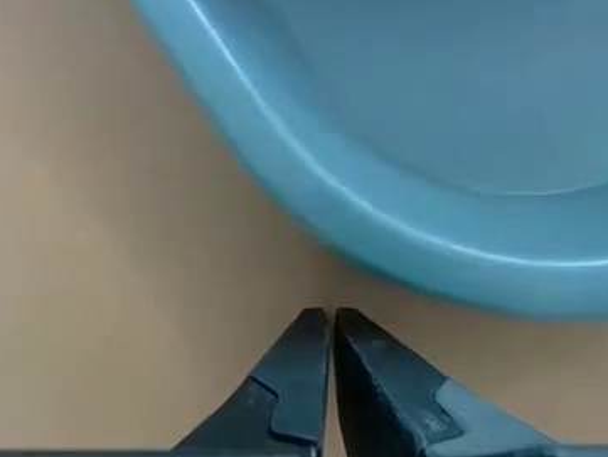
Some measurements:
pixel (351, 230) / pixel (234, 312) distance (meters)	0.037
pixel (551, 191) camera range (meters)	0.109
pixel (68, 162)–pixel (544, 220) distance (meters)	0.097
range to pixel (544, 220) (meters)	0.099
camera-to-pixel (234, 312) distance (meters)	0.113
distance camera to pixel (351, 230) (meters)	0.088
